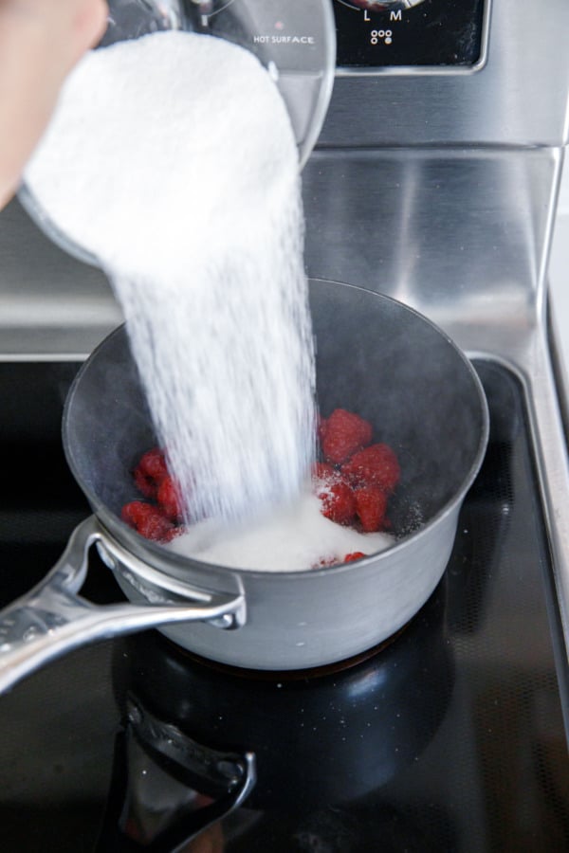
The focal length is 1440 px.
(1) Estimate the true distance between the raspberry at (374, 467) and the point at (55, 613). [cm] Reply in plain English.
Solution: The distance is about 16.0 cm.
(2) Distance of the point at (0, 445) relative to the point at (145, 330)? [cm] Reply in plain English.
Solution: About 9.9 cm, straight-line.
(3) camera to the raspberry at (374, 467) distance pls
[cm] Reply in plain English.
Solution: 53.8 cm or so.
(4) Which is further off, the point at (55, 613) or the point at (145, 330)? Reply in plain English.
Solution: I think the point at (145, 330).
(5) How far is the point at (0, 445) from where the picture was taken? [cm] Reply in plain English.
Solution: Estimated at 56.0 cm.
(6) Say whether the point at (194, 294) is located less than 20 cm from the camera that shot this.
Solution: No.
